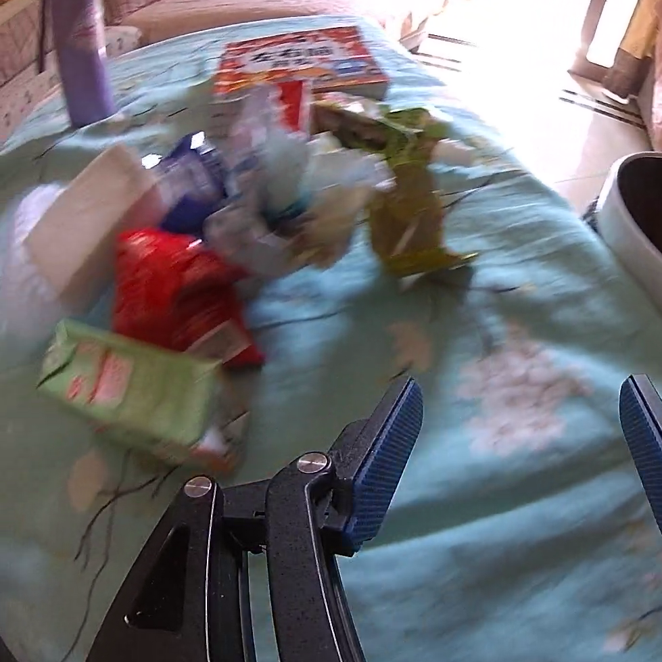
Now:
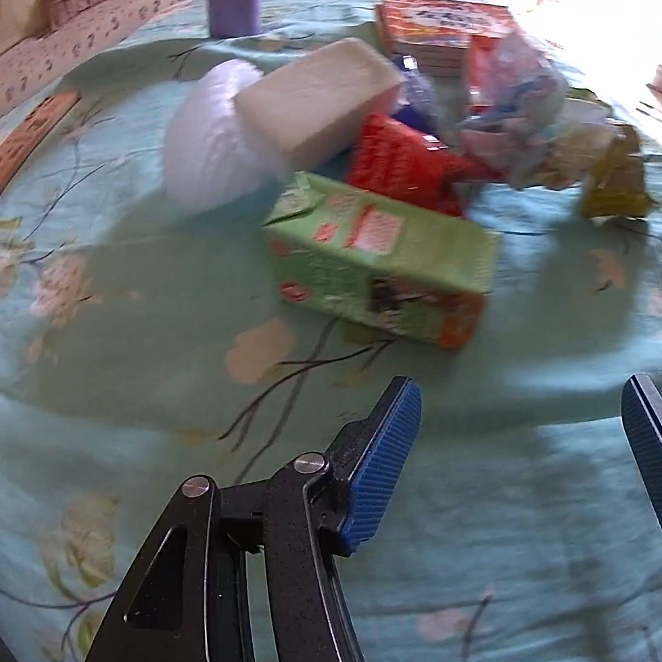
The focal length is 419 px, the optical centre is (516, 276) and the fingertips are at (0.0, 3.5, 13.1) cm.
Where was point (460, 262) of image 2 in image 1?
[173, 406]
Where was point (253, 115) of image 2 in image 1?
[38, 258]
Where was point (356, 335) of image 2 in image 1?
[146, 464]
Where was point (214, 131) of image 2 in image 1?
[20, 276]
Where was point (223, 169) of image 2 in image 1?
[33, 309]
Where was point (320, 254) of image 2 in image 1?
[78, 408]
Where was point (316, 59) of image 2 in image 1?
[85, 177]
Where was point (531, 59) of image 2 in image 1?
[247, 132]
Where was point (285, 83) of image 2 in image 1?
[59, 215]
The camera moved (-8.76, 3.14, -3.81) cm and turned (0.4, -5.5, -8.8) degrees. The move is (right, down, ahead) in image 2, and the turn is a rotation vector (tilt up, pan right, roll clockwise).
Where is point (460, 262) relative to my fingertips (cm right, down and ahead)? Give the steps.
Match in image 1: (173, 406)
Lens distortion: too large to triangulate
Depth by eye ≈ 14.5 cm
Right of the camera = (x - centre x) * depth / focal length = (460 - 516) * 14.5 / 419 = -1.9 cm
Down from the camera = (y - centre y) * depth / focal length = (262 - 276) * 14.5 / 419 = -0.5 cm
From the fingertips = (right, down, depth) - fingertips = (-1.9, -0.5, 14.5) - (0.0, 3.5, 13.1) = (-1.9, -4.0, 1.4) cm
Is that point where the fingertips would close? no
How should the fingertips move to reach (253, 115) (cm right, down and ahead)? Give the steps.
Match in image 1: (38, 258)
Lens distortion: too large to triangulate
Depth by eye ≈ 14.3 cm
Right of the camera ≈ -11.2 cm
Down from the camera ≈ -6.9 cm
From the fingertips = (right, down, depth) - fingertips = (-11.2, -6.9, 14.3) - (0.0, 3.5, 13.1) = (-11.2, -10.4, 1.2) cm
Is that point where the fingertips would close? no
